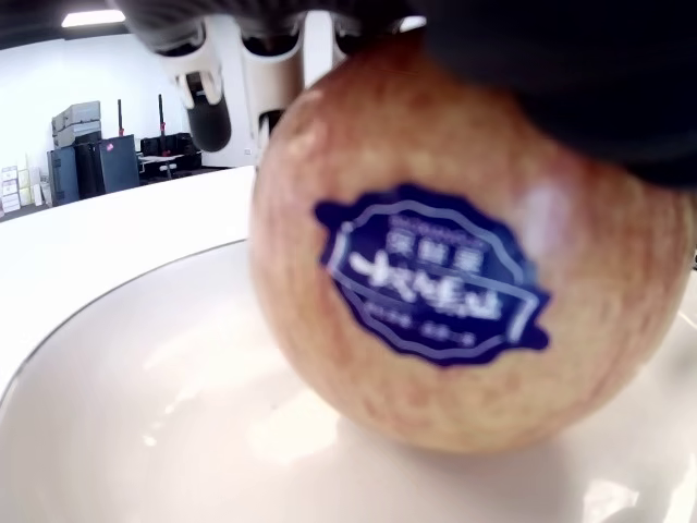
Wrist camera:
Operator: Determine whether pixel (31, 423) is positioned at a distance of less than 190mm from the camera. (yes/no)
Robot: Yes.
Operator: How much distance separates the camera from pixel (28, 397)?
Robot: 4.5in.
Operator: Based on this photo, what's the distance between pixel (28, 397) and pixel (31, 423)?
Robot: 0.5in.
